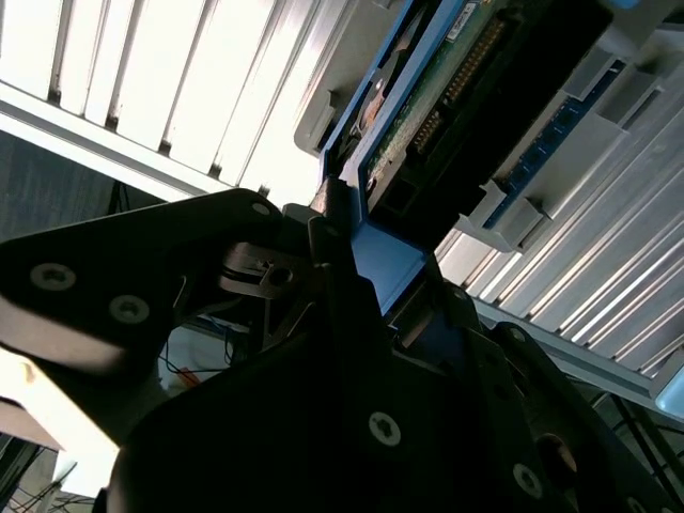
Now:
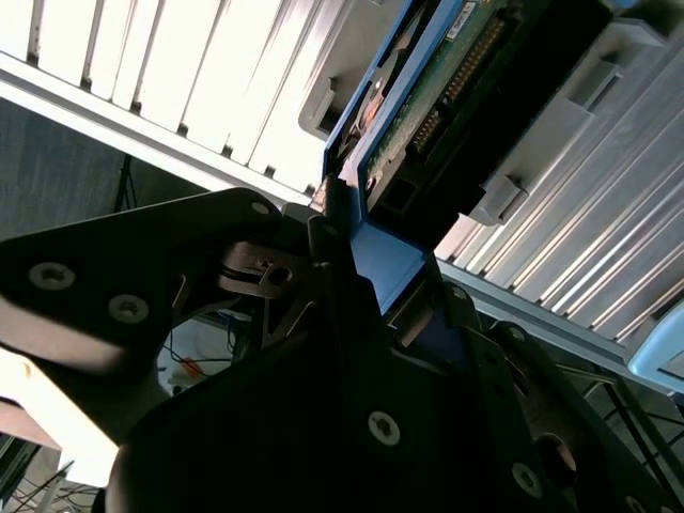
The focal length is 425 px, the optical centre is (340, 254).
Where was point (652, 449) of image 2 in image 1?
[660, 460]
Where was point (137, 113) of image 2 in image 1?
[113, 130]
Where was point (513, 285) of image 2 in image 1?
[530, 314]
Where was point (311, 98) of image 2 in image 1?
[309, 113]
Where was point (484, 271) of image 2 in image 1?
[499, 300]
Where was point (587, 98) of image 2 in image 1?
[622, 115]
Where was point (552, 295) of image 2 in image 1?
[572, 325]
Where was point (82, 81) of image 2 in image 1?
[50, 94]
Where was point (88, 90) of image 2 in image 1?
[56, 104]
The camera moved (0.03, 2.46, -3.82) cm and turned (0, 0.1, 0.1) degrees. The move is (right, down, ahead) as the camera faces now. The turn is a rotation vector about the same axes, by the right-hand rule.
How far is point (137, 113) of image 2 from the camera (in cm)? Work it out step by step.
Match in image 1: (113, 130)
Lens distortion: small
Without the rotation = (113, 130) rotated by (0, -0.1, -0.1) degrees = (112, 130)
Shift in x = 112 - 137 = -25 px
Pixels from centre = 112 - 340 = -228 px
Depth = (focal length * move right - pixels from centre * move ahead) / shift = (425 * 0.03 - (-228) * (-3.82)) / (-25) = (12.75 - 870.96) / (-25) = -858.21 / (-25) = 34.3 cm
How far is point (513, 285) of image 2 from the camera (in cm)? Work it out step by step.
Match in image 1: (530, 314)
Lens distortion: small
Without the rotation = (530, 314) rotated by (0, -0.1, -0.1) degrees = (529, 314)
Shift in y = 314 - 285 = 29 px
Pixels from centre = 314 - 254 = 60 px
Depth = (focal length * move down - pixels from centre * move ahead) / shift = (425 * 2.46 - 60 * (-3.82)) / 29 = (1045.5 - (-229.2)) / 29 = 1274.7 / 29 = 44.0 cm
